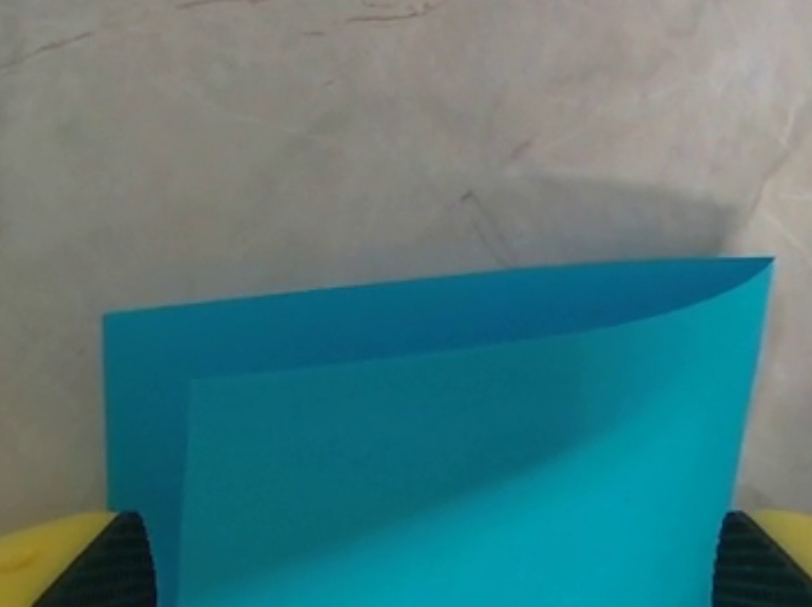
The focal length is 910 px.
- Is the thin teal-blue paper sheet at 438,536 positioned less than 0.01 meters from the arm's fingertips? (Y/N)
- N
